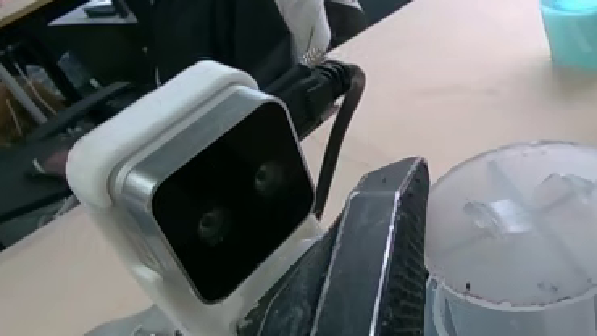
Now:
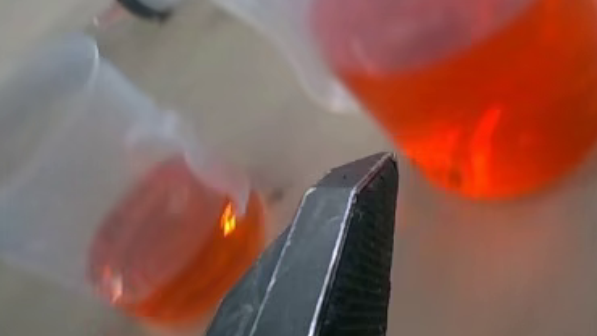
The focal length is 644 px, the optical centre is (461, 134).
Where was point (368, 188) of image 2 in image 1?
on the gripper
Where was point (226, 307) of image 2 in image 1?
on the gripper
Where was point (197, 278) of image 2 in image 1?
out of view
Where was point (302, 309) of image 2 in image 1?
on the gripper
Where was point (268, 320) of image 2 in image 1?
on the gripper
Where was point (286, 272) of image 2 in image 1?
on the gripper
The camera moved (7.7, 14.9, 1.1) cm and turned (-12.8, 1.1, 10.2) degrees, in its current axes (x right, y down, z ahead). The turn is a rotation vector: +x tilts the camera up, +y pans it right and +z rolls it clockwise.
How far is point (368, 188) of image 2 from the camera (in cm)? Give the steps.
In image 1: it moves with the camera, so can't triangulate
Depth ≈ 8.1 cm
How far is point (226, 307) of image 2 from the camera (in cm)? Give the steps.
In image 1: it moves with the camera, so can't triangulate
Depth ≈ 6.6 cm
